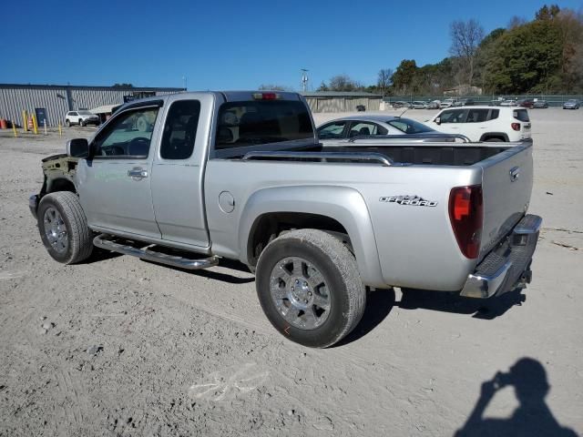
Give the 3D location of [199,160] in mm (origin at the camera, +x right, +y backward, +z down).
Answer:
(-761, -3973, -481)

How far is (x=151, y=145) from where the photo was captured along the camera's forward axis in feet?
14.4

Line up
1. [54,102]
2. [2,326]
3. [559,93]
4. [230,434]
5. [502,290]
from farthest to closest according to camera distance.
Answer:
[559,93]
[54,102]
[2,326]
[502,290]
[230,434]

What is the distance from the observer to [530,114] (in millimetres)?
44062

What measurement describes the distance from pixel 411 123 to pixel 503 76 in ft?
255

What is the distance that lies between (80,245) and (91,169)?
92cm

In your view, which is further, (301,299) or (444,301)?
(444,301)

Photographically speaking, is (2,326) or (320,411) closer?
(320,411)

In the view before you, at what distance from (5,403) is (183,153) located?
2250 millimetres

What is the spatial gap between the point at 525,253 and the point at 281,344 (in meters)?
2.01

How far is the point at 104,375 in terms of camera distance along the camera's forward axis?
331cm

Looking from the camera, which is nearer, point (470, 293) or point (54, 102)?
point (470, 293)

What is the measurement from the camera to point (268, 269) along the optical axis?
3.62 m

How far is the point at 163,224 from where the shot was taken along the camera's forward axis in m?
4.38

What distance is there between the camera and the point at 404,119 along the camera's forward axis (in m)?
11.2

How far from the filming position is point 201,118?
4.07m

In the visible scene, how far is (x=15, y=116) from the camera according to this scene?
48.1 m

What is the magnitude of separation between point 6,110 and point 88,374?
53.1m

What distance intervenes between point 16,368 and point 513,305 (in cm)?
400

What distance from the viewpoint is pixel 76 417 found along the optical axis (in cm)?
289

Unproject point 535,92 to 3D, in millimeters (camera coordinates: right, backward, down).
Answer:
(37937, -74375, -19642)

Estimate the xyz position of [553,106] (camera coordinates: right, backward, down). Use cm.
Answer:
(3210, -5856, -1368)

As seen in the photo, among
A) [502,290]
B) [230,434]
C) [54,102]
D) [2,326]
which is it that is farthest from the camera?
[54,102]
